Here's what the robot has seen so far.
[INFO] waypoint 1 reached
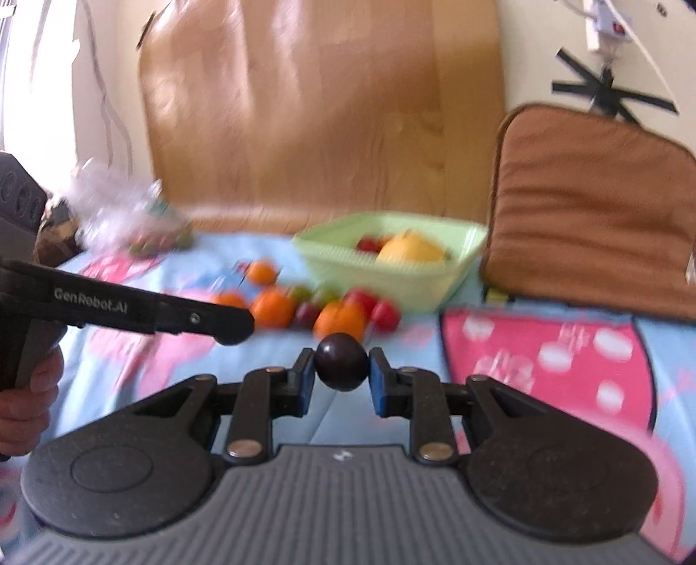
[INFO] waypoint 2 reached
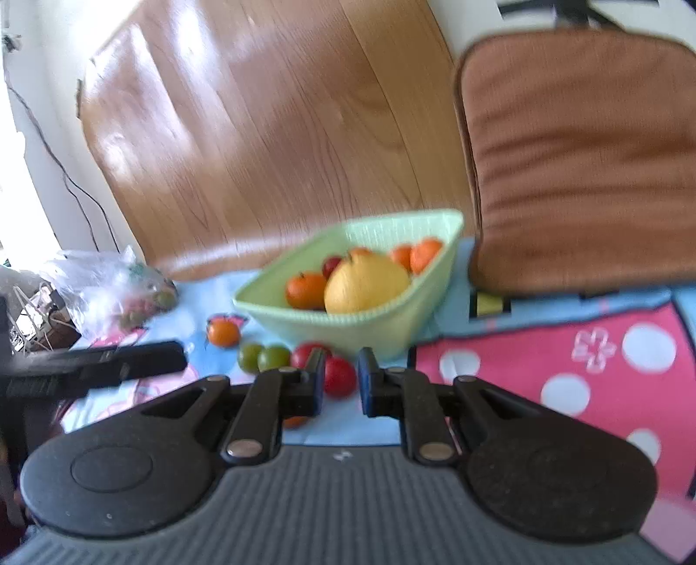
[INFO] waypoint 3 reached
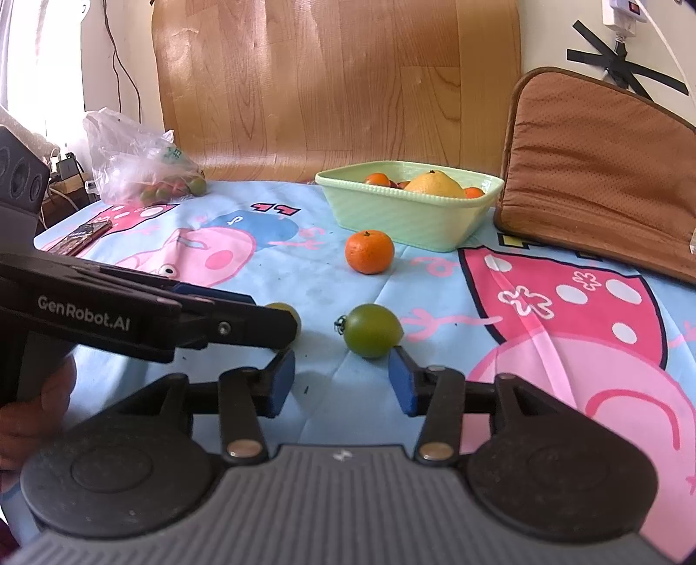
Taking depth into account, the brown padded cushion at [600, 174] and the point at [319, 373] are 19 inches apart.
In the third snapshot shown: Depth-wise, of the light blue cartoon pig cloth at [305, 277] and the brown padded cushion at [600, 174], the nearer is the light blue cartoon pig cloth.
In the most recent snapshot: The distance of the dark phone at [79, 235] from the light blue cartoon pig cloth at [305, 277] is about 15 inches.
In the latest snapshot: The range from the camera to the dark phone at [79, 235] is 15 inches.
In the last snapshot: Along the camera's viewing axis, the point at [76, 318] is 3 inches out.
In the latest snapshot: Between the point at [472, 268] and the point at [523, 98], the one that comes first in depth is the point at [472, 268].
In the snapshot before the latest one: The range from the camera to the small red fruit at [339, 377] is 8 inches.
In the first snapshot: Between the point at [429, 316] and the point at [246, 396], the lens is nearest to the point at [246, 396].
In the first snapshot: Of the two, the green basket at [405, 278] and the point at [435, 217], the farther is the point at [435, 217].
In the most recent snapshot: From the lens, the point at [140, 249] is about 13 inches away.
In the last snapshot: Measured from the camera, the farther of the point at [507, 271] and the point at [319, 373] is the point at [507, 271].
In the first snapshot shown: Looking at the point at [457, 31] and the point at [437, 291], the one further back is the point at [457, 31].
